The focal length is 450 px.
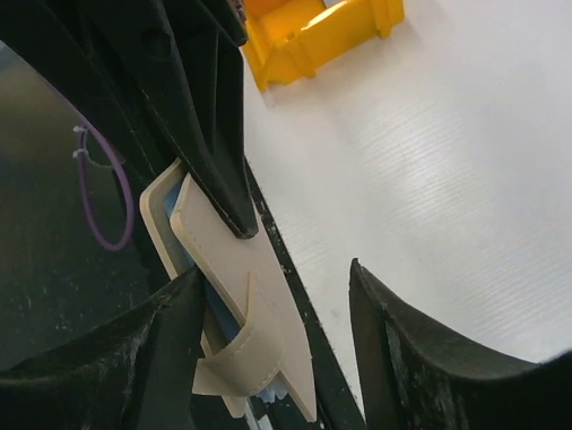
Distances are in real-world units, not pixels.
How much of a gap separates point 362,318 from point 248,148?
0.396 m

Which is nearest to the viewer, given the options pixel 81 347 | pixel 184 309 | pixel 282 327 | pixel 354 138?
pixel 81 347

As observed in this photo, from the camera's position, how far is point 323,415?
1.323 ft

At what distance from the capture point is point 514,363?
7.0 centimetres

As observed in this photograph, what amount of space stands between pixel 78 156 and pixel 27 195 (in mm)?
92

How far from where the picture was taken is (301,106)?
0.484 meters

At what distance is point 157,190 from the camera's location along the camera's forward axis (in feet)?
0.475

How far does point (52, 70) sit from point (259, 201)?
349 millimetres

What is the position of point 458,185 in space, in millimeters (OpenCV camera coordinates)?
(161, -28, 410)

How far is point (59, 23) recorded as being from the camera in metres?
0.119

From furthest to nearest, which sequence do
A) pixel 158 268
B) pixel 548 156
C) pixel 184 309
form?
pixel 158 268 > pixel 548 156 > pixel 184 309

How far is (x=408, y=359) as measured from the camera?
0.074 m

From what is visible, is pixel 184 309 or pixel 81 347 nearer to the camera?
pixel 81 347

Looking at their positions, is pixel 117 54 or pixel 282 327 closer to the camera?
pixel 117 54

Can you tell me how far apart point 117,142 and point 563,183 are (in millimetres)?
378

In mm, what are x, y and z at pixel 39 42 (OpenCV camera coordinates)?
(-68, -48, 123)

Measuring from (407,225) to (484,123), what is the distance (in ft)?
0.397

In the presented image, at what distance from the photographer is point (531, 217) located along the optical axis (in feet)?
1.254

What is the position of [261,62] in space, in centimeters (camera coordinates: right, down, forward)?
(-2.5, -15.7, 45.8)

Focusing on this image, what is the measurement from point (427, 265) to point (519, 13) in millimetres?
266

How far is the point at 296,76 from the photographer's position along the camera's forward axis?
1.588 feet

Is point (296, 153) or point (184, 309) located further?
point (296, 153)

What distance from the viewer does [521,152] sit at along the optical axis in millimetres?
398
